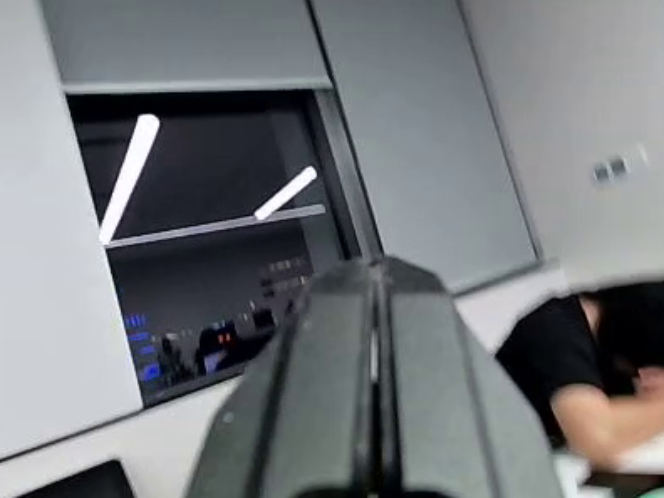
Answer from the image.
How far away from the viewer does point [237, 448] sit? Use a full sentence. The depth of point [237, 448] is 61 millimetres.
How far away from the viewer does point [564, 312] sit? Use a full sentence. The depth of point [564, 312] is 1081 millimetres.
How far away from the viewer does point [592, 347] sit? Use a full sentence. The depth of point [592, 347] is 1009 millimetres.
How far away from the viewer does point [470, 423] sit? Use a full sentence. The depth of point [470, 423] is 61 millimetres.
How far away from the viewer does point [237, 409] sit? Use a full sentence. The depth of point [237, 409] is 65 millimetres.
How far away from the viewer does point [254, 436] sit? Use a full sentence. The depth of point [254, 436] is 62 millimetres.
